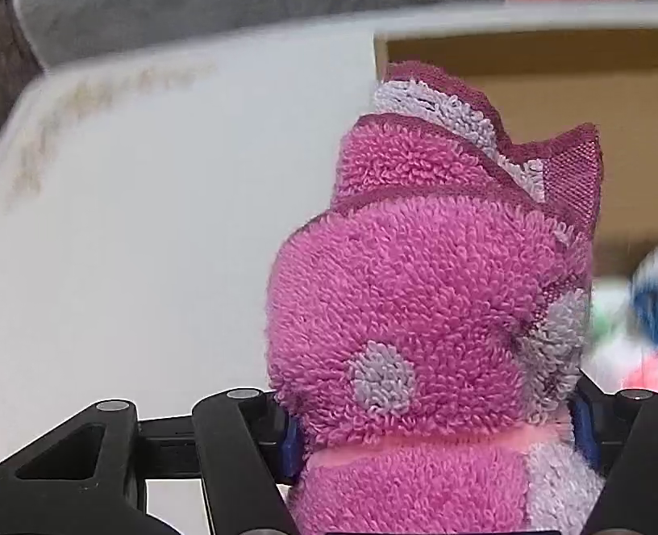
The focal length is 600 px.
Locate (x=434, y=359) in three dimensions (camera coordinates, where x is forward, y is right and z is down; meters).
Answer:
(0.102, 0.018, 0.016)

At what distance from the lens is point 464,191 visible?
11.5cm

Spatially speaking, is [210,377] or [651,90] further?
[651,90]

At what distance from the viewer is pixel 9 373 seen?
0.32 meters

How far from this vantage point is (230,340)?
0.32 metres

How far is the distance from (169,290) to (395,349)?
26.7 cm

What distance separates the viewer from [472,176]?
0.402 ft

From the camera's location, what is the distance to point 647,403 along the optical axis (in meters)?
0.09

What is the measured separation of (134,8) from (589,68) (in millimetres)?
964

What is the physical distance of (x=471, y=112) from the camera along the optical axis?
13.2 centimetres

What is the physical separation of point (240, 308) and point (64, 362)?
11.1cm

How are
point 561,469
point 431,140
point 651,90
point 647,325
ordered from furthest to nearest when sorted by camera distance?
1. point 651,90
2. point 647,325
3. point 431,140
4. point 561,469

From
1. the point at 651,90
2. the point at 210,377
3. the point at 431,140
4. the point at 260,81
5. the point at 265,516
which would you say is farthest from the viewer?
the point at 260,81

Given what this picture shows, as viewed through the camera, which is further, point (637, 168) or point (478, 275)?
point (637, 168)

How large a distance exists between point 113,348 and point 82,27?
1.02m

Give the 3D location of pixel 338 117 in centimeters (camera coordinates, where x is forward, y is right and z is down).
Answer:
(44.0, 0.5, -11.1)

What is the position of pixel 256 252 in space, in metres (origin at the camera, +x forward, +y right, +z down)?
(0.359, -0.044, -0.009)

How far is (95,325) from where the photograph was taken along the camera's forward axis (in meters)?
0.34

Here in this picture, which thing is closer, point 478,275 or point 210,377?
point 478,275

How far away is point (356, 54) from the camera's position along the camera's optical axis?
501mm

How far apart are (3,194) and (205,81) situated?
20.1 cm

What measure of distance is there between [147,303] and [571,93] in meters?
0.34

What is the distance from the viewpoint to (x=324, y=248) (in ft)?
0.38
